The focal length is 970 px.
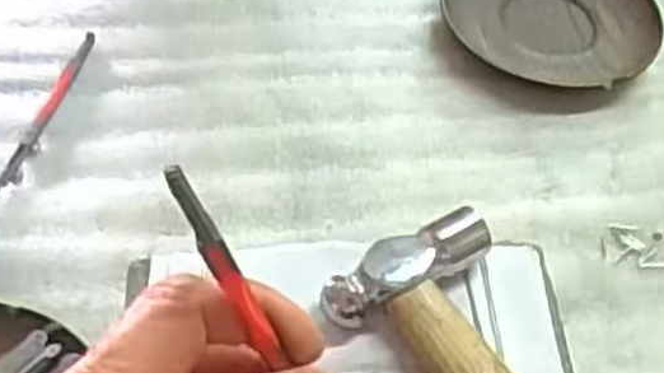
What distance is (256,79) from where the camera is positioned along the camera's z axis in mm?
473

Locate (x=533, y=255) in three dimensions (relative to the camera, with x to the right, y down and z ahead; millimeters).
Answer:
(72, 24, 344)

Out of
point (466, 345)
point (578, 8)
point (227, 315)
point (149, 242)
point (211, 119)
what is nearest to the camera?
point (227, 315)

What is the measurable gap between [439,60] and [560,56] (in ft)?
0.207

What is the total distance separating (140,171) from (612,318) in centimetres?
21.4

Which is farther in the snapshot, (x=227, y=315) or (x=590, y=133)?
(x=590, y=133)

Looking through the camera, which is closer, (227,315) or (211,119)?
(227,315)

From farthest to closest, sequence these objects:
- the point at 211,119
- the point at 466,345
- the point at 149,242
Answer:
the point at 211,119 > the point at 149,242 > the point at 466,345

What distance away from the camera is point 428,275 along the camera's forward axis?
318mm

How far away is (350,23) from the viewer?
50.5cm

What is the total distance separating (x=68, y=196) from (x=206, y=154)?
2.51 inches

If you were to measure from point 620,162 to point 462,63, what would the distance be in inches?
3.70

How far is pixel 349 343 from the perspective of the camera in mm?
318

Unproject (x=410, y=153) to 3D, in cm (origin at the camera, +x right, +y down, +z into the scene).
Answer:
(3.6, -1.5, 44.8)

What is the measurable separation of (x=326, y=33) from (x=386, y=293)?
8.65 inches

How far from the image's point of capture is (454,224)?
32.6cm

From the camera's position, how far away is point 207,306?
223mm

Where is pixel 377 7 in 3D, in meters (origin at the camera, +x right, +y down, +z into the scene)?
(0.024, -0.096, 0.516)

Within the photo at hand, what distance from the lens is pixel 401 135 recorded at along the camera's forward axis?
17.85 inches

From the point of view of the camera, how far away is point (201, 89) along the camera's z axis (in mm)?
468

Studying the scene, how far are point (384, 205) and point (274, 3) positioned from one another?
0.470ft

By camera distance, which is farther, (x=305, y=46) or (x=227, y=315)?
(x=305, y=46)

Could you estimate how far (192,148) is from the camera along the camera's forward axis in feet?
1.457
